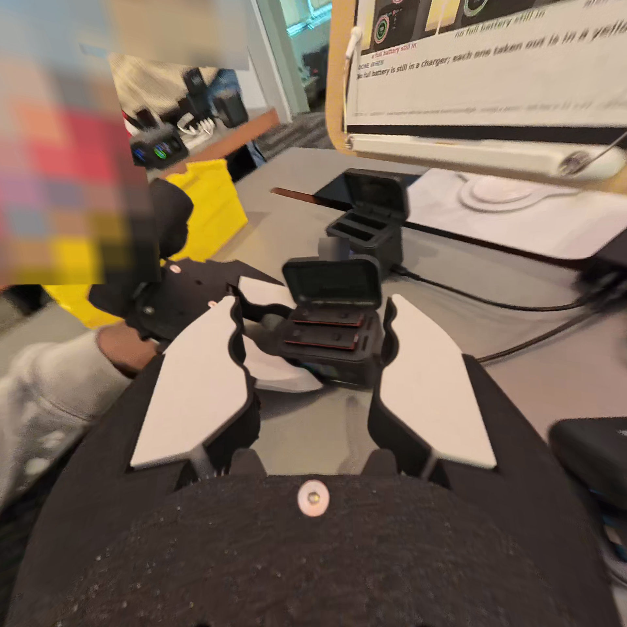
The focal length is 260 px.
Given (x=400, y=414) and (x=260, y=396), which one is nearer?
(x=400, y=414)

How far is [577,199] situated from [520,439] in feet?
1.078

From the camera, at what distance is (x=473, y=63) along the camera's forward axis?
182mm

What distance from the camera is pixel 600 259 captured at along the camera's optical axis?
0.194m

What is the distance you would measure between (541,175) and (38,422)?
402mm

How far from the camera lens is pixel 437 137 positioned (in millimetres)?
213

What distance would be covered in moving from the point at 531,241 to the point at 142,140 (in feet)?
2.157

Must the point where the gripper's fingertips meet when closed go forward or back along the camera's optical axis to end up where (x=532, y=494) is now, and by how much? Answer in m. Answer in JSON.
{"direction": "back", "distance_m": 0.091}

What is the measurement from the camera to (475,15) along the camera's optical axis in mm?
175

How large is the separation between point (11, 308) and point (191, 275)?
3.291 meters

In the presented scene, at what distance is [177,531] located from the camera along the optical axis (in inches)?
1.78

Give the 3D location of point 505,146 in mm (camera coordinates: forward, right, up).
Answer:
(169, 123, 107)

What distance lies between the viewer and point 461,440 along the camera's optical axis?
0.063 metres

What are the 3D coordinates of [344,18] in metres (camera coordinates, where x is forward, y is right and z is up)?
(0.257, 0.031, 0.289)

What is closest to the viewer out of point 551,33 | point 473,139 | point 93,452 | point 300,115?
point 93,452

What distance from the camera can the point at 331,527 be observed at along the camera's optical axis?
0.046 meters

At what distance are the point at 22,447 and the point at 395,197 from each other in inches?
14.75

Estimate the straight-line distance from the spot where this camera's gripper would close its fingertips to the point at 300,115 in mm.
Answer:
4499

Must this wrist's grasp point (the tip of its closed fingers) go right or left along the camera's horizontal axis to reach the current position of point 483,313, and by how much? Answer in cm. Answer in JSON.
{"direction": "right", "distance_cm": 14.4}

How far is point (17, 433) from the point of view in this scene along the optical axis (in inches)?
7.94

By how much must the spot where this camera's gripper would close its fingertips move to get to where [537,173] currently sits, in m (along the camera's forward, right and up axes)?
(0.024, 0.143, 0.080)

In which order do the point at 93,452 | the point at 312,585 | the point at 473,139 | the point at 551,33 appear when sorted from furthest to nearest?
the point at 473,139, the point at 551,33, the point at 93,452, the point at 312,585

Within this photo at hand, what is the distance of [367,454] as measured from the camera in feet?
0.600

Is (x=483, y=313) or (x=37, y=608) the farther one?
(x=483, y=313)

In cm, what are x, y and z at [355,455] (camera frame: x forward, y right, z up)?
(18.5, 3.0, -10.0)

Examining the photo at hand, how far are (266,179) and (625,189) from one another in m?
0.568

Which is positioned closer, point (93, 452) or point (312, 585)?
point (312, 585)
